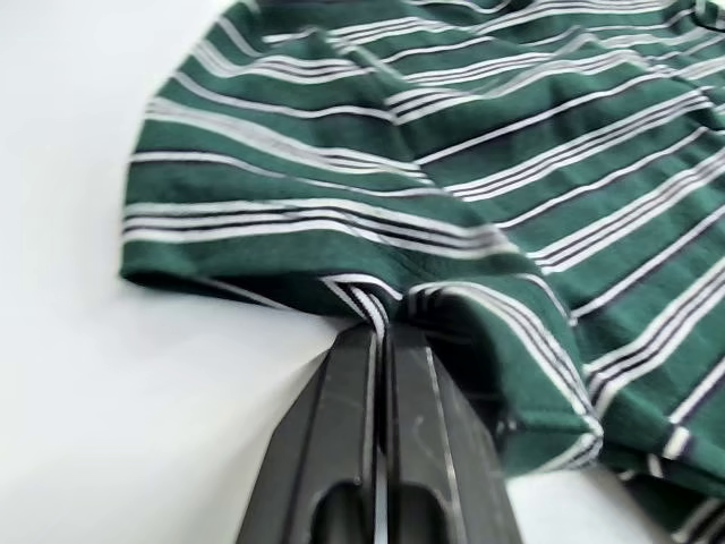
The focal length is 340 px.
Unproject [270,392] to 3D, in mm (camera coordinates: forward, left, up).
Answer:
(95, 28, -27)

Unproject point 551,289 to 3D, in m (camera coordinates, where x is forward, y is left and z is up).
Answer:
(0.109, -0.057, 0.002)

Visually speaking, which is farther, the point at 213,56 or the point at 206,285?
the point at 213,56

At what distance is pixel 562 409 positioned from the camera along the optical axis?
8.1 cm

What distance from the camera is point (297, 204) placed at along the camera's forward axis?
0.098m

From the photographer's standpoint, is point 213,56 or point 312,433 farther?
point 213,56

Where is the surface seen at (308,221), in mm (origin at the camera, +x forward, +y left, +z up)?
(95, 17, 20)

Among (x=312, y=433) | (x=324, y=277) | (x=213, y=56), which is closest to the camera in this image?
(x=312, y=433)

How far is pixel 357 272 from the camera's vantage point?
0.090m

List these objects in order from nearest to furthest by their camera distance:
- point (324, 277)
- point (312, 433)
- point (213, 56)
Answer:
point (312, 433), point (324, 277), point (213, 56)

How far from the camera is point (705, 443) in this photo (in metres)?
0.092

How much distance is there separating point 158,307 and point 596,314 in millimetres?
133

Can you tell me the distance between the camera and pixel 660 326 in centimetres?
11.3

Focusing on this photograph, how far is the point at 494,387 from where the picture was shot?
3.16 inches

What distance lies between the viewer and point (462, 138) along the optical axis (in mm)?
134

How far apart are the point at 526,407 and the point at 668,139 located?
15.9 centimetres

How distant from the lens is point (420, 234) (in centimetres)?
10.5

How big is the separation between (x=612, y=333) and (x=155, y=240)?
13.6 centimetres

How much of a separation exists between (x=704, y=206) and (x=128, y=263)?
212 millimetres

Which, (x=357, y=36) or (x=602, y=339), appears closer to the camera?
(x=602, y=339)

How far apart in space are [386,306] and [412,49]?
12.8 centimetres

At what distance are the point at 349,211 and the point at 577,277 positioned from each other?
0.080 metres

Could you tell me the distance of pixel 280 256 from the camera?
8.9 centimetres
